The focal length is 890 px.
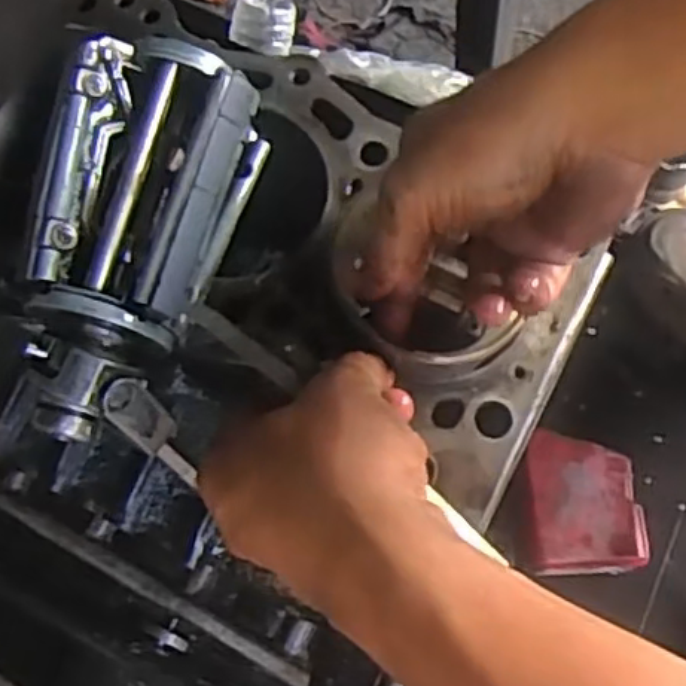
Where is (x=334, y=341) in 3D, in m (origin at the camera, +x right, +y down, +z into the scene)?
(-0.004, -0.001, 0.396)

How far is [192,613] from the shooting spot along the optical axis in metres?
0.673

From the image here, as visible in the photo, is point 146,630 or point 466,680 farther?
point 146,630

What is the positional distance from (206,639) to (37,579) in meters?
0.143

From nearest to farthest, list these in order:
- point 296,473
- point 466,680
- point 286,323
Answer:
point 466,680 → point 296,473 → point 286,323

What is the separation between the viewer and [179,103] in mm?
372

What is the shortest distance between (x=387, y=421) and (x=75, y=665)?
0.638 metres

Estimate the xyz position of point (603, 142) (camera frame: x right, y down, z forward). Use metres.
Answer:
(0.087, -0.067, 0.298)

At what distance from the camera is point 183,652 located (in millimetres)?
683

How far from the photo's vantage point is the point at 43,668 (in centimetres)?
80.1

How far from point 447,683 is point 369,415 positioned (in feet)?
0.309

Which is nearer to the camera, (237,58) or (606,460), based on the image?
(237,58)

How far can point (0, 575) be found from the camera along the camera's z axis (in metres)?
0.696

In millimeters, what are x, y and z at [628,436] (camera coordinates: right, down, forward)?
(291, 95, 922)

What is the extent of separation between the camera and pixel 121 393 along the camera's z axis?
35.0 centimetres

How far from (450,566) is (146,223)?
7.95 inches

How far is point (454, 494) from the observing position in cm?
37.9

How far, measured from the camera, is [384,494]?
269 mm

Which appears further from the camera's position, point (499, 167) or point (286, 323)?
point (286, 323)

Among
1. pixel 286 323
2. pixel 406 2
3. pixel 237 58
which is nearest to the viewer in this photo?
pixel 286 323

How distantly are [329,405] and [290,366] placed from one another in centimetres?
6.4

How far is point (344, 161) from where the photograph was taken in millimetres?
430

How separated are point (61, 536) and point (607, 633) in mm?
536
